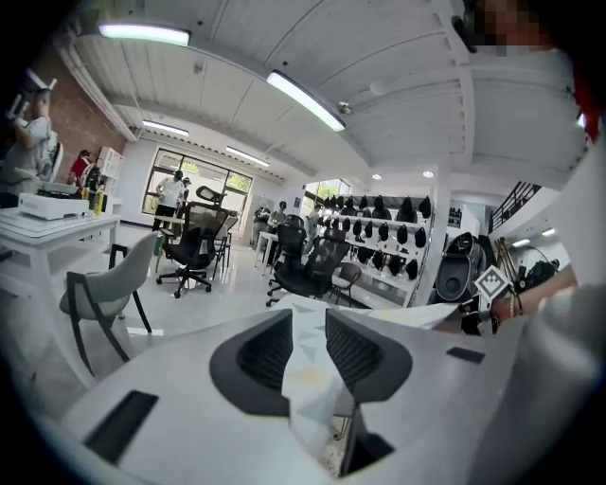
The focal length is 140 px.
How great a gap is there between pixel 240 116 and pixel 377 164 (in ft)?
9.68

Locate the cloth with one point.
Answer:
(311, 383)

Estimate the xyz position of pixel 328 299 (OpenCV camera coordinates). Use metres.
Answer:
(0.353, 0.958, 2.193)

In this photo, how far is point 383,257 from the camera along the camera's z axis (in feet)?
6.30

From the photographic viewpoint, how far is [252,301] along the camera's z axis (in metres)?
1.59

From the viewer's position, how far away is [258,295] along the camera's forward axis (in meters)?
1.81

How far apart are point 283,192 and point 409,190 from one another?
5.02 m

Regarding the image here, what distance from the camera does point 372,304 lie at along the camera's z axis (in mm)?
1928

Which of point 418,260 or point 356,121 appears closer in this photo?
point 418,260

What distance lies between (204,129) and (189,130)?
30.79 inches

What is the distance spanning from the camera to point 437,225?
1725 mm

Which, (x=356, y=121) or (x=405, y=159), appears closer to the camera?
(x=356, y=121)

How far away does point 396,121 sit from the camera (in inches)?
59.95

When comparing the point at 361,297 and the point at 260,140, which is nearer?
the point at 361,297

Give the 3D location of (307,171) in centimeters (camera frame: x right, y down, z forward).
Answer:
(3.2, -198.3, 390.5)

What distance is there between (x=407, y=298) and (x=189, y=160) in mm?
6121

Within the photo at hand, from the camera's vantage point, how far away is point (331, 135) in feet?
7.62

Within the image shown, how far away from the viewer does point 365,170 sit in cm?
292.9
